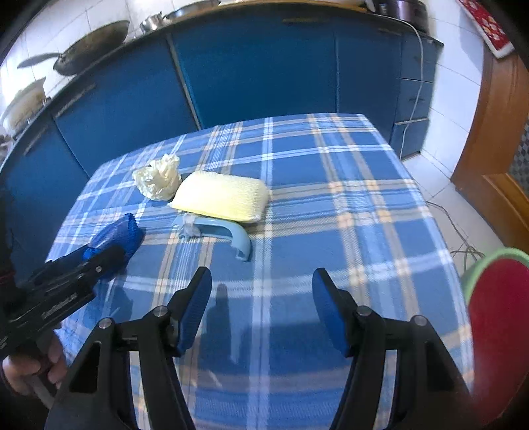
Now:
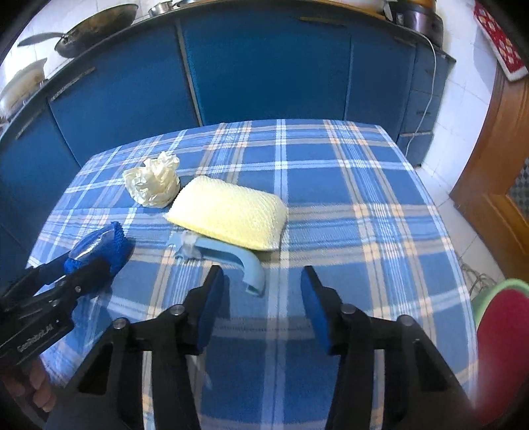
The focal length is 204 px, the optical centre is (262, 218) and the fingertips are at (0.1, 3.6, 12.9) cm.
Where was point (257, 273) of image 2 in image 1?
[245, 243]
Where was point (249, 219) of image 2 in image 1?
[237, 200]
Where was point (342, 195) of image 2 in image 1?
[320, 176]
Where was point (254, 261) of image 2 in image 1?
[242, 233]
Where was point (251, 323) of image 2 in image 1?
[240, 283]
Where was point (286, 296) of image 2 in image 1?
[269, 259]
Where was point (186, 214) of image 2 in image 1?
[187, 200]
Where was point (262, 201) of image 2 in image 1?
[247, 185]
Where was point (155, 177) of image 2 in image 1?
[160, 174]
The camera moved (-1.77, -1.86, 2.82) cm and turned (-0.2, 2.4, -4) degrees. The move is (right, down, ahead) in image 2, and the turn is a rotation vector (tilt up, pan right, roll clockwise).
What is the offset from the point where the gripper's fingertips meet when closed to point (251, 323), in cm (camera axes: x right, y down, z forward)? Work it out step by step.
Same point in image 1: (240, 283)
Lens distortion: too large to triangulate
Estimated depth ≈ 11.1 cm
Right of the camera ≈ -0.7 cm
Down from the camera ≈ 6.3 cm
Offset = (right, down, depth) - fingertips = (-0.7, 6.3, 11.1) - (0.1, 3.6, 12.9) = (-0.8, 2.7, -1.8) cm
Between the fingers? no
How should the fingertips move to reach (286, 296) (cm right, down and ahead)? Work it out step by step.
Same point in image 1: (269, 259)
Lens distortion: small
With the camera's turn undone = (269, 259) rotated by (0.2, -2.4, 4) degrees = (258, 258)
Disparity in y = 258 - 296 = -38 px
Pixels from centre = 258 - 218 = 40 px
Depth = (focal length × move down - pixels from centre × move ahead) / disparity = (204 × (-1.86) - 40 × 2.82) / (-38) = (-379.44 - 112.8) / (-38) = -492.24 / (-38) = 13.0 cm
Right of the camera ≈ 1.6 cm
Down from the camera ≈ 5.2 cm
Offset = (right, down, depth) - fingertips = (1.6, 5.2, 13.0) - (0.1, 3.6, 12.9) = (1.5, 1.6, 0.1) cm
Between the fingers? maybe
